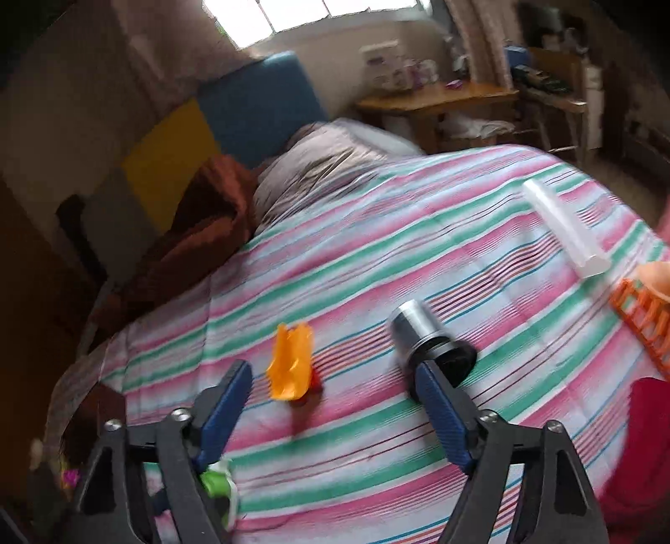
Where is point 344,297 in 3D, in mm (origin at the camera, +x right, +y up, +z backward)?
(12, -5, -269)

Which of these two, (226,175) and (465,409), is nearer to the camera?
(465,409)

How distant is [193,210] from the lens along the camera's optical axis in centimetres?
48.4

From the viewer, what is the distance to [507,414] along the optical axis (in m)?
0.14

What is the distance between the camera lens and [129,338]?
38.6 centimetres

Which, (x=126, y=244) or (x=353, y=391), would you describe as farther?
(x=126, y=244)

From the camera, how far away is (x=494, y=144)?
664 mm

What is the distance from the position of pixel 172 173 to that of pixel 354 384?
910 mm

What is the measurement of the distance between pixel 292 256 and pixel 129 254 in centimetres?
91.5

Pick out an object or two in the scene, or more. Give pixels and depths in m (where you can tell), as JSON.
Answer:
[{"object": "orange slotted rack", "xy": [645, 322]}, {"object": "clear plastic tube", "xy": [565, 228]}, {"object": "black cap", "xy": [458, 358], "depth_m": 0.153}]

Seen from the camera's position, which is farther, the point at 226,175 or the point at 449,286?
the point at 226,175

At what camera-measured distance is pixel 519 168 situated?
0.982ft

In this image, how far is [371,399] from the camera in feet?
0.64

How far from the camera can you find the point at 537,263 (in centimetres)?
20.3

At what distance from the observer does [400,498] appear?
13.4 centimetres

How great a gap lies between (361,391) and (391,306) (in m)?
0.09

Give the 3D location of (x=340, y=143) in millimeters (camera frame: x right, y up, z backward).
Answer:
(17, 335, -509)

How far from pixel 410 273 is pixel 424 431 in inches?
6.15
